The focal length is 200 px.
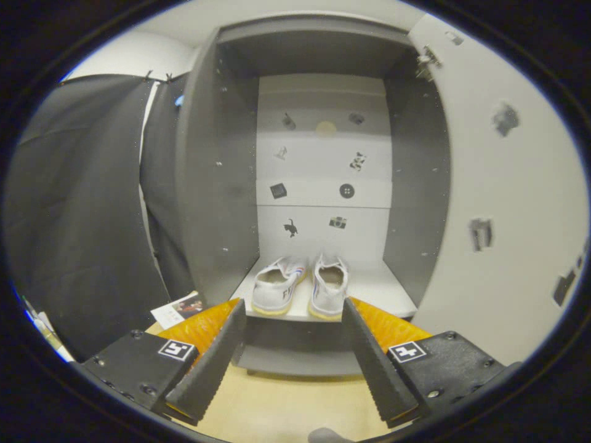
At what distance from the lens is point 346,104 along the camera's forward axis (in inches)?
17.61

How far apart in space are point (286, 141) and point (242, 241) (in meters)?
0.307

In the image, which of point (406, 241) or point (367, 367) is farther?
point (406, 241)

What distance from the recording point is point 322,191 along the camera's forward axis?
1.645 ft

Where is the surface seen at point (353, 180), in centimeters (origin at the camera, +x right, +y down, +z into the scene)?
(14.7, -12.0, 48.7)

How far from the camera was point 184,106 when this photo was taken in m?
0.204

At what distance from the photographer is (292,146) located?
1.599 ft

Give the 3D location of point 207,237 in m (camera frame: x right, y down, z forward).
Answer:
(-0.133, 0.027, 0.283)

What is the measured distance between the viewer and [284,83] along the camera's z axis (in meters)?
0.451

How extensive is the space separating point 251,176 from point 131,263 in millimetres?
765

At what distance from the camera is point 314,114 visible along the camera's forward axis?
18.26 inches

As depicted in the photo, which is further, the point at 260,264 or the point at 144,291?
the point at 144,291

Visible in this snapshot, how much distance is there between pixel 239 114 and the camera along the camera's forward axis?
37.1 cm

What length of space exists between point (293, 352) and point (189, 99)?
0.597 meters

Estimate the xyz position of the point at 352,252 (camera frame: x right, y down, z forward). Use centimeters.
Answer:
(15.5, 9.6, 52.7)

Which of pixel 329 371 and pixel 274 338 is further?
pixel 274 338

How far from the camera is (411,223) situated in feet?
1.186

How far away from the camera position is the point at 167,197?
72.7cm

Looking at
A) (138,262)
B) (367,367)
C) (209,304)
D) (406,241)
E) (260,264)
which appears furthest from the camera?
(138,262)

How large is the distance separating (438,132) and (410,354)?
344 mm

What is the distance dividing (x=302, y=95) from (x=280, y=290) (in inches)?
21.60

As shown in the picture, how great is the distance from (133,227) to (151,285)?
339 mm

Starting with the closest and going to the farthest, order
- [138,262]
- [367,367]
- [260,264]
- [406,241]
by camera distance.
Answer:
[367,367], [406,241], [260,264], [138,262]
